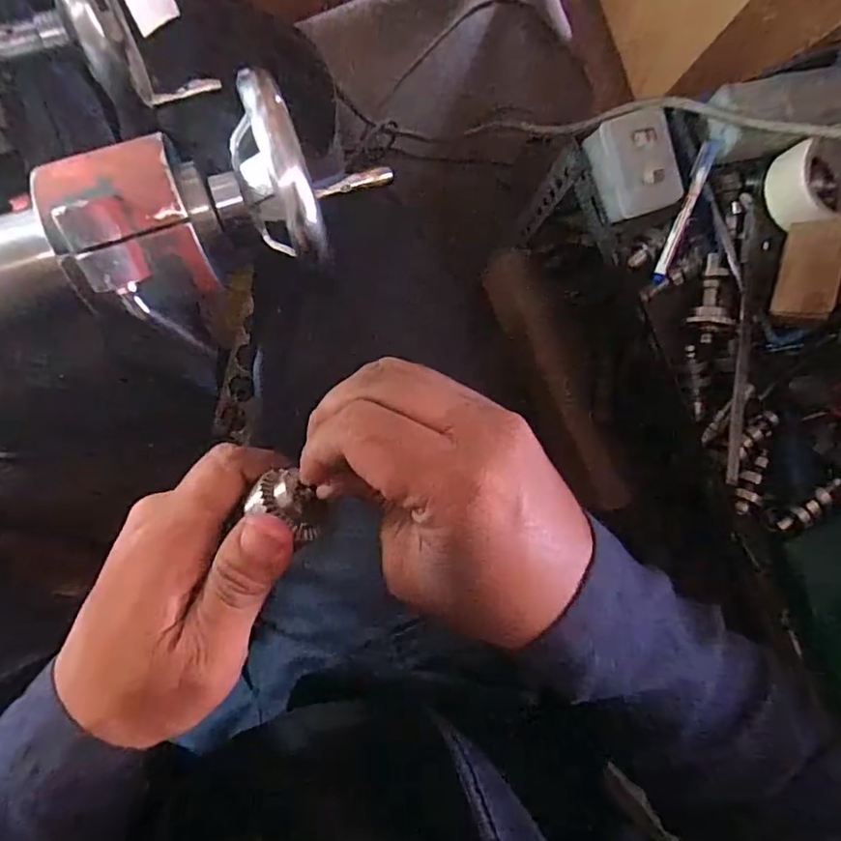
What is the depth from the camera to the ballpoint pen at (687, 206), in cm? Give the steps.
Edges: (712, 139), (657, 285)
True size across the view ≈ 14.9 cm
Size in the image = √((712 − 657)² + (285 − 139)²) = 156 px
Focal length ≈ 570 px
Depth = focal length × true size ÷ size in the image = 570 × 14.9 ÷ 156 = 54.4 cm
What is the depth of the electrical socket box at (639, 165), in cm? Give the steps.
Edges: (617, 117), (649, 214)
True size across the view ≈ 9.5 cm
Size in the image = √((649 − 617)² + (214 − 117)²) = 102 px
Depth = focal length × true size ÷ size in the image = 570 × 9.5 ÷ 102 = 53.1 cm
